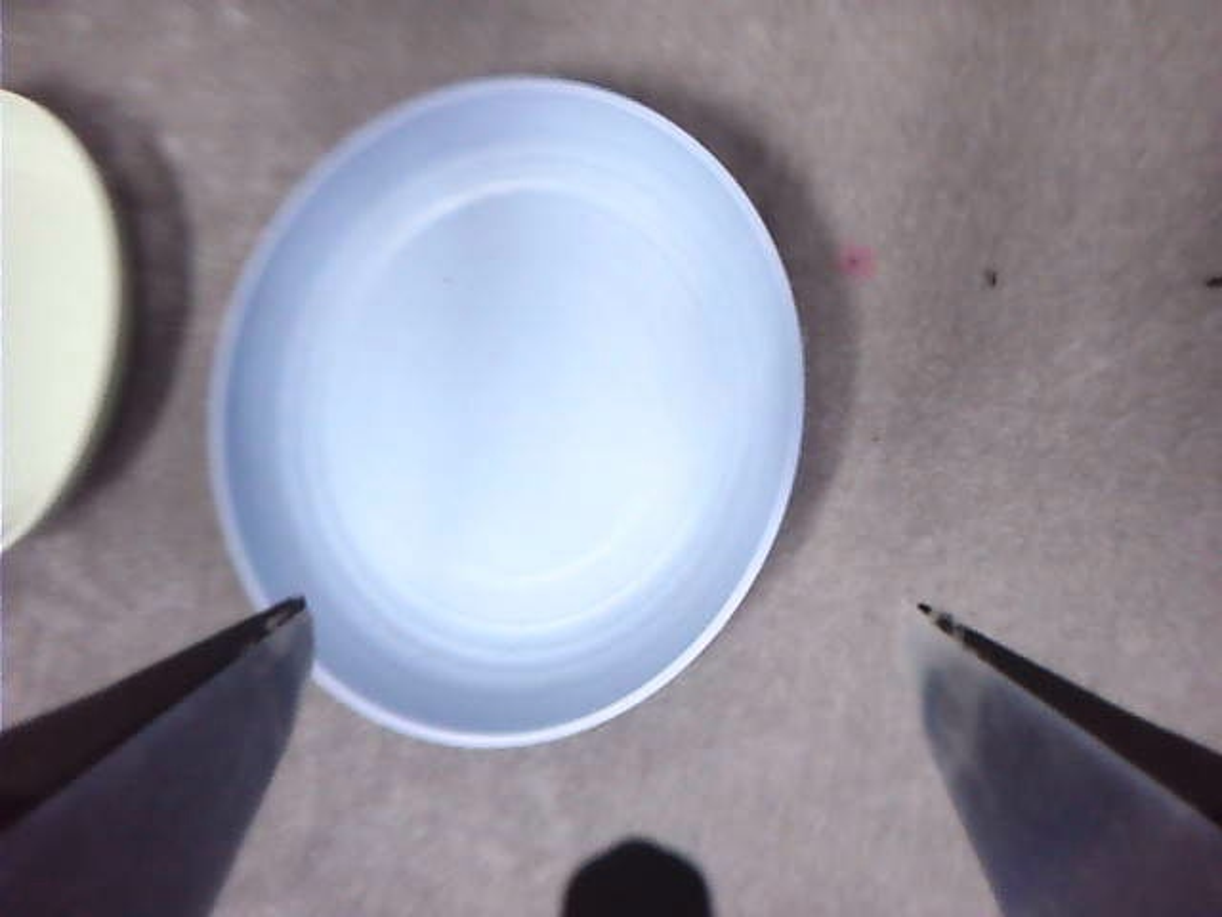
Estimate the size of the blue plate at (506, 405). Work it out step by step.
Physical size ~ 19.9 cm
Opposite edges: (506, 79), (506, 747)
Apparent size = 747 - 79 = 668 px
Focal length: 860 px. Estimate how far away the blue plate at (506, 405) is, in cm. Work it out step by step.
Distance = focal length * physical size / apparent size = 860 * 19.9 / 668 = 25.6 cm
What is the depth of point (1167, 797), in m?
0.08
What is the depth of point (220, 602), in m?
0.32
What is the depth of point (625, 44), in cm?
27.8
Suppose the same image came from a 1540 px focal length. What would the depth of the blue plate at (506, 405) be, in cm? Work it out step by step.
Distance = focal length * physical size / apparent size = 1540 * 19.9 / 668 = 45.9 cm
